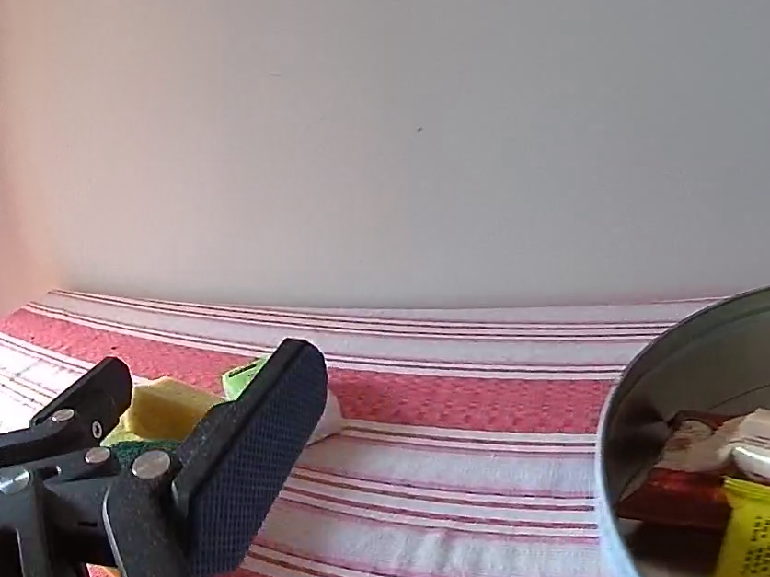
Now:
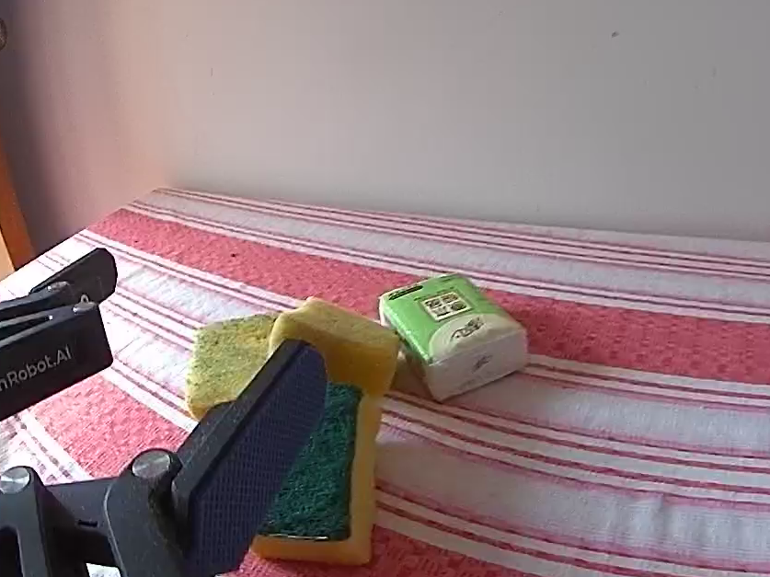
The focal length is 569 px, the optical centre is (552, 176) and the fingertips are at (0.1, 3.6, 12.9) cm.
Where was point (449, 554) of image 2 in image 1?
out of view
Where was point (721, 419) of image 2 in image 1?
[509, 465]
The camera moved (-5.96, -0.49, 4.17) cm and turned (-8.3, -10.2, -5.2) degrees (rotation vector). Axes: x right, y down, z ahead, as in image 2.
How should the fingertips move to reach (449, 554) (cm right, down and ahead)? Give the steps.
Same point in image 1: out of view, so can't triangulate
Depth by eye ≈ 16.3 cm
Right of the camera ≈ -3.6 cm
Down from the camera ≈ 13.1 cm
Offset = (right, down, depth) − fingertips = (-3.6, 13.1, 16.3) − (0.1, 3.6, 12.9) = (-3.7, 9.5, 3.4) cm
If I closed now, would that point be between the fingertips? no
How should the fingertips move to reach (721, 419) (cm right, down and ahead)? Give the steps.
Same point in image 1: (509, 465)
Lens distortion: too large to triangulate
Depth by eye ≈ 22.4 cm
Right of the camera ≈ 7.4 cm
Down from the camera ≈ 10.6 cm
Offset = (right, down, depth) − fingertips = (7.4, 10.6, 22.4) − (0.1, 3.6, 12.9) = (7.3, 7.0, 9.5) cm
If I closed now, would that point be between the fingertips? no
